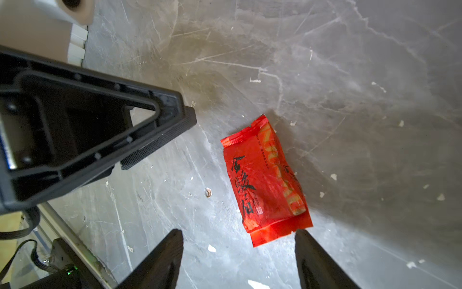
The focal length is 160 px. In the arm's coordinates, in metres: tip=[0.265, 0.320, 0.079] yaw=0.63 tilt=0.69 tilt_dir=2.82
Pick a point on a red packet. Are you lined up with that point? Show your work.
Red packet: at (270, 198)
Going straight down, the gripper lands at: (259, 215)
Offset right in the image ≈ 0.008 m
Offset up in the image ≈ 0.015 m
Image right, in the arm's axes = (cos(yaw), sin(yaw)) = (cos(0.63), sin(0.63)) = (0.808, 0.589)
Image up, in the arm's axes = (-sin(yaw), cos(yaw)) = (-0.589, 0.808)
Move = offset right * image right + offset up * image up = 0.008 * (0.808, 0.589) + 0.015 * (-0.589, 0.808) = (-0.002, 0.017) m
Goal = tip + move = (0.265, 0.320) + (-0.002, 0.017) = (0.263, 0.337) m
Length of the move = sqrt((-0.002)^2 + 0.017^2) = 0.017 m
Lined up (within 0.02 m)? 0.017 < 0.02, so yes
